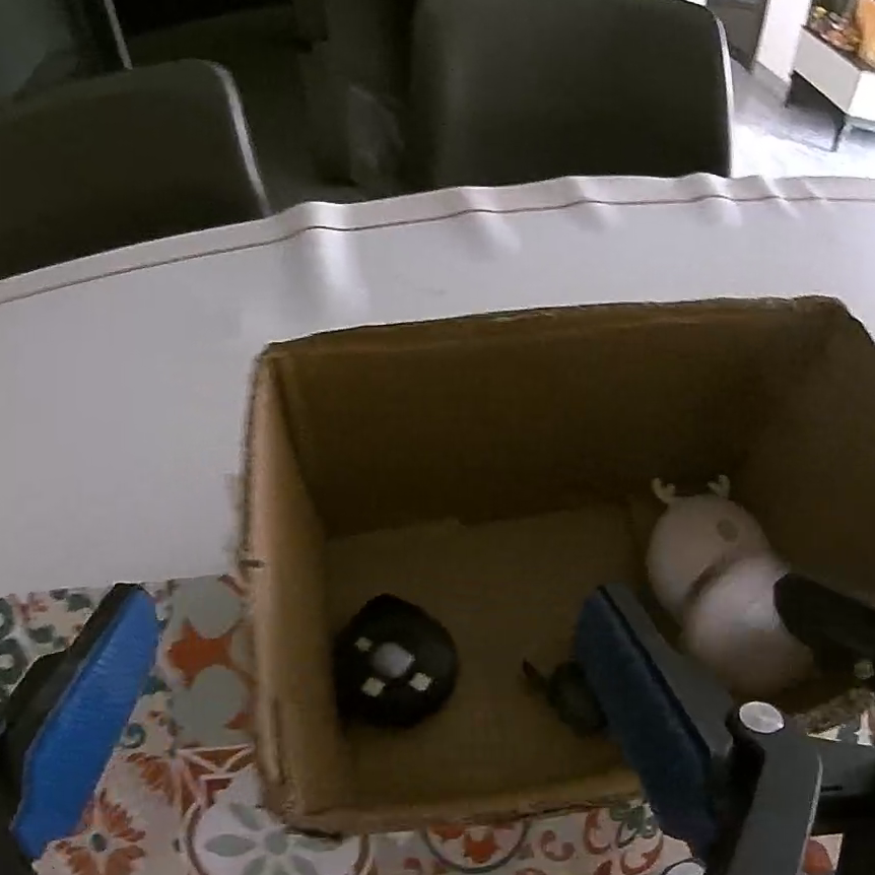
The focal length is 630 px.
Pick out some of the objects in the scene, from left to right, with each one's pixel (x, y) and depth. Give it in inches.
small black plastic object: [395, 665]; 9.8 in
small black plastic object: [566, 688]; 9.8 in
small white toy: [696, 538]; 10.2 in

